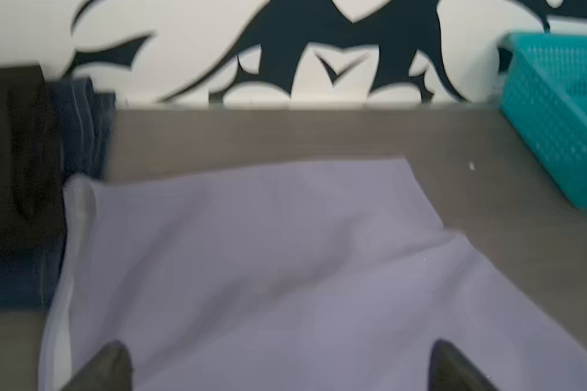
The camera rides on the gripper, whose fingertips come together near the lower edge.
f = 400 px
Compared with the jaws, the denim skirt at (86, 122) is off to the left.
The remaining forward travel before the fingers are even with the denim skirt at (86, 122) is 31.8 centimeters.
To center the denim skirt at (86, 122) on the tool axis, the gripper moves 19.1 centimeters left and 8.0 centimeters down.
